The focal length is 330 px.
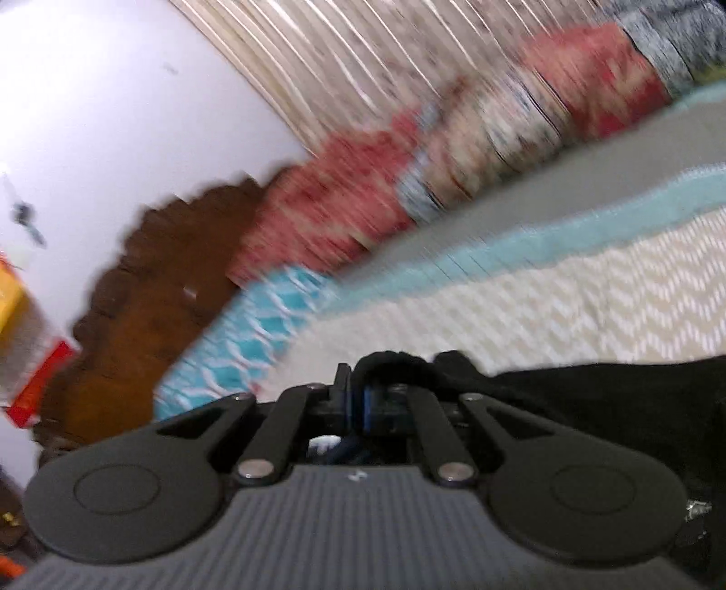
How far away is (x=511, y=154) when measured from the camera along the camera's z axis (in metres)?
0.558

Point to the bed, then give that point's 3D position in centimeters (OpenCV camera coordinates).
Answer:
[544, 309], at (20.3, 2.2, 31.9)

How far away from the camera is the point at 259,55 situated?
4.306 ft

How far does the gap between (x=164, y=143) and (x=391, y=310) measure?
3.901 ft

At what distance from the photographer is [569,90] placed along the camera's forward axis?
42.9 centimetres

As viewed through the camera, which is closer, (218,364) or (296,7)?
(218,364)

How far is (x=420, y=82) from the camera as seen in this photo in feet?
3.679

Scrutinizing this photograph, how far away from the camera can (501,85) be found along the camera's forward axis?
635 millimetres

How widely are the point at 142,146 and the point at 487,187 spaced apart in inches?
49.57

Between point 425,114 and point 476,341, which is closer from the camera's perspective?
point 476,341

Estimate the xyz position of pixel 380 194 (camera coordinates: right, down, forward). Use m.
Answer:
(0.065, -0.241, 0.827)

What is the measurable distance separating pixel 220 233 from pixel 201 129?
526mm

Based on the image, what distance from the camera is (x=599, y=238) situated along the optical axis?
12.64 inches

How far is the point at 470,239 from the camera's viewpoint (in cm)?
55.4

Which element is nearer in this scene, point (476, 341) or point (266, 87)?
point (476, 341)

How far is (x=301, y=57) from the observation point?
125.7 centimetres

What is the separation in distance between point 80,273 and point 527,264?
1.267m

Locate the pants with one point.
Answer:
(590,390)

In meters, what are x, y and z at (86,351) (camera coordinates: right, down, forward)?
(-0.814, 0.191, 0.765)
